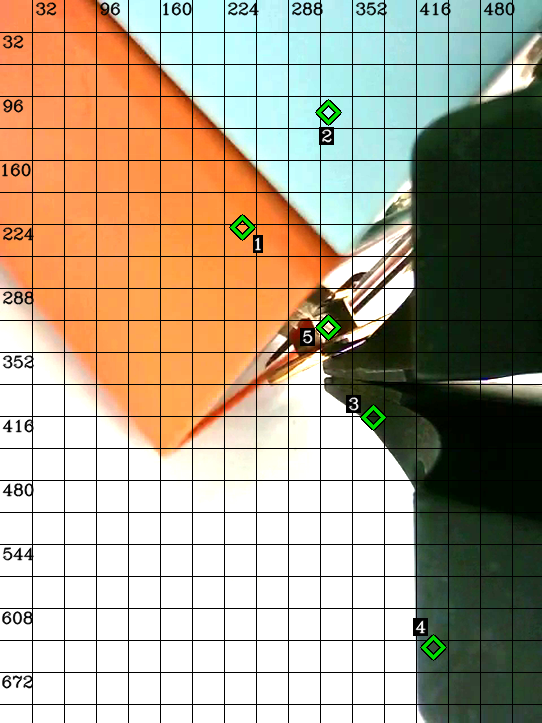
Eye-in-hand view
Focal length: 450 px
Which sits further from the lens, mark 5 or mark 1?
mark 5
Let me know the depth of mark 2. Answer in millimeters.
60
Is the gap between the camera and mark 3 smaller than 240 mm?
yes
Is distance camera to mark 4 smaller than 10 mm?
no
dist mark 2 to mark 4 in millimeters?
62
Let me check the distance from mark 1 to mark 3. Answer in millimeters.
52
